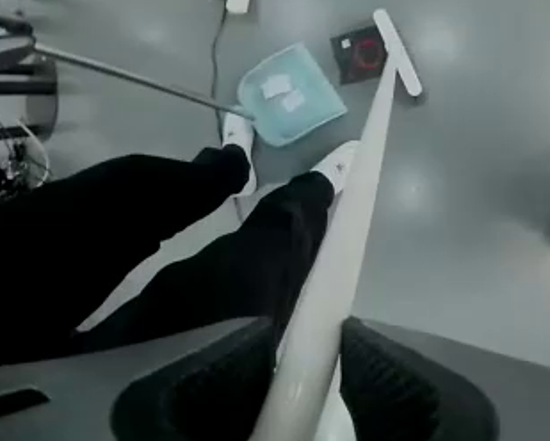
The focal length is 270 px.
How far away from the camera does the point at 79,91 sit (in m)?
1.184

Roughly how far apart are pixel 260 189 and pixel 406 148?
48.3cm

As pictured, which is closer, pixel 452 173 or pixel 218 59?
pixel 452 173

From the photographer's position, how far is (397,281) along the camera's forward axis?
0.820m

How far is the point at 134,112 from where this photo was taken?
1.051m

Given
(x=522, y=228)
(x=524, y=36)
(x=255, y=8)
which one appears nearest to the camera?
(x=524, y=36)

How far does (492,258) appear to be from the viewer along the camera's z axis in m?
0.670

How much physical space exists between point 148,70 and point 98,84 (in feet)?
1.259

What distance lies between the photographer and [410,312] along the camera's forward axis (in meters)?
0.837

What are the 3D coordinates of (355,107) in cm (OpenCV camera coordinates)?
(22.4, -31.8, 69.3)

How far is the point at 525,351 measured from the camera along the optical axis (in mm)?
706

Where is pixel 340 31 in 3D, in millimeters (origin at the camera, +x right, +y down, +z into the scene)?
(178, -534, 631)

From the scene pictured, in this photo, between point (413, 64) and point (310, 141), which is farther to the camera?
point (310, 141)

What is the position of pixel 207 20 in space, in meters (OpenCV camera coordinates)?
(-0.253, -0.685, 0.778)

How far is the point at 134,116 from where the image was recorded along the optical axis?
1057 millimetres

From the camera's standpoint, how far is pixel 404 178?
0.704m

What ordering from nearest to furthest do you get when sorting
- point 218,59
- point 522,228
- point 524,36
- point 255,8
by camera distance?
point 524,36, point 522,228, point 255,8, point 218,59

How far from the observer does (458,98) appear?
1.872ft

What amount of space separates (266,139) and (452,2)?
2.229 feet

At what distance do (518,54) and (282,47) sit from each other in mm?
685

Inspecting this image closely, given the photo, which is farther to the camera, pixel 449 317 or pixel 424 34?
pixel 449 317

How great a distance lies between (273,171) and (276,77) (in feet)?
0.986

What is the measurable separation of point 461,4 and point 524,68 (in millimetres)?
244
